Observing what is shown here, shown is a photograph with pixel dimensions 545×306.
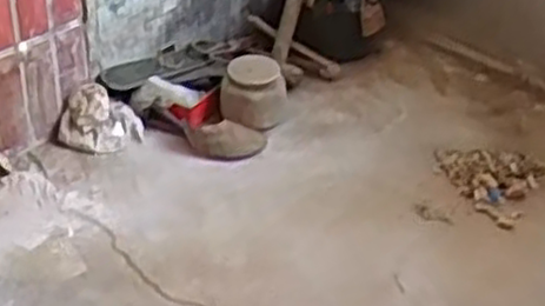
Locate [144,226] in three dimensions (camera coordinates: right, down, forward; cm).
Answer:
(-21.8, 12.5, 145.4)

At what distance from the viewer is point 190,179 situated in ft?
5.225

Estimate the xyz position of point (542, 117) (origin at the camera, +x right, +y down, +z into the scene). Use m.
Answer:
(0.564, -0.074, 1.870)

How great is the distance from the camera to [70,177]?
1.547 meters

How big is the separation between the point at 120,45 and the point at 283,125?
14.10 inches

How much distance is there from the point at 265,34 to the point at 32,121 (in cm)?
59.1

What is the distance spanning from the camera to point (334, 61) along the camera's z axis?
1866mm

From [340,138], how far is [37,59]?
0.596 m

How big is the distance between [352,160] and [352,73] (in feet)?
1.028

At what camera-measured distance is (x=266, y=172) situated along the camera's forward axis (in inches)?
64.13

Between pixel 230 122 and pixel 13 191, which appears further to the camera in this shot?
pixel 230 122

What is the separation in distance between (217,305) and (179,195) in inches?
11.58

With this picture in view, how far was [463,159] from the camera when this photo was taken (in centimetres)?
167.0

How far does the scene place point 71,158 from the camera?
1588mm

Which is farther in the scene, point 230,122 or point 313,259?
point 230,122

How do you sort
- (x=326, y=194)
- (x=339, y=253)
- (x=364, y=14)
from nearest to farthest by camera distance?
(x=339, y=253)
(x=326, y=194)
(x=364, y=14)

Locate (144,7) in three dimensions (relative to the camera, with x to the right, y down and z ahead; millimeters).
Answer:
(-248, -280, 1666)

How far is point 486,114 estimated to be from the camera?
6.108ft

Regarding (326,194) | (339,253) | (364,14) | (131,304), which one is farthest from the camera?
(364,14)

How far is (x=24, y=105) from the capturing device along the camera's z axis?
4.977 feet

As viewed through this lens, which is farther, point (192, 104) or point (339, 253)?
point (192, 104)

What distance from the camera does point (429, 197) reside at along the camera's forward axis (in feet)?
5.239

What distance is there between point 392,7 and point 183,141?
2.351ft
